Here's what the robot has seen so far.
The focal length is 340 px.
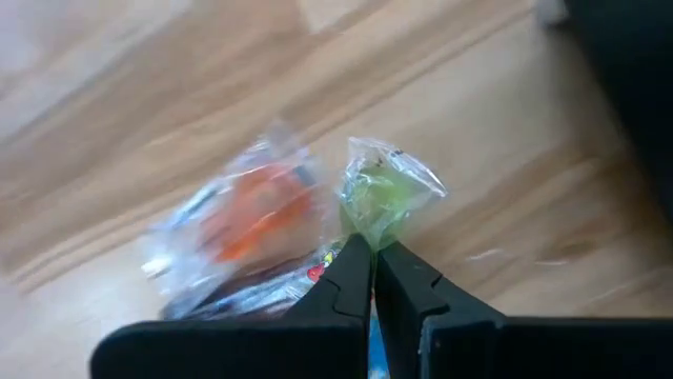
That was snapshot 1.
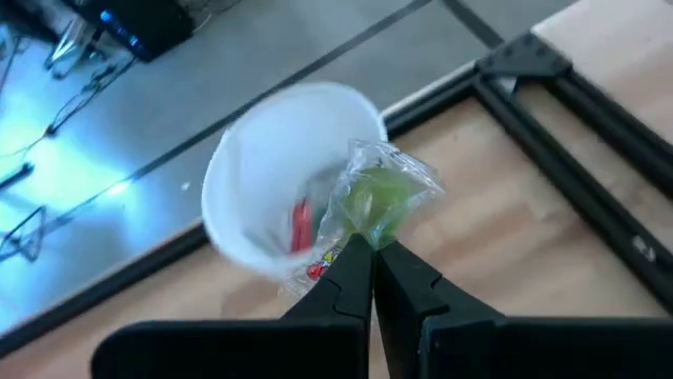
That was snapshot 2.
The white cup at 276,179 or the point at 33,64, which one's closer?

The white cup at 276,179

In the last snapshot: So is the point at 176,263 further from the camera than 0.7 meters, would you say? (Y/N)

N

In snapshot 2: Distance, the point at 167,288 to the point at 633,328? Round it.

0.43 meters

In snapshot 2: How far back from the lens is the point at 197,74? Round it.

2.25 meters

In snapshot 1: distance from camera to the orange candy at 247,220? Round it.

0.13 meters

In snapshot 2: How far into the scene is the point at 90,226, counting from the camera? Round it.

1.93 meters

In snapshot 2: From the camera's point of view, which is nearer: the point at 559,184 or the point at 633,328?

The point at 633,328

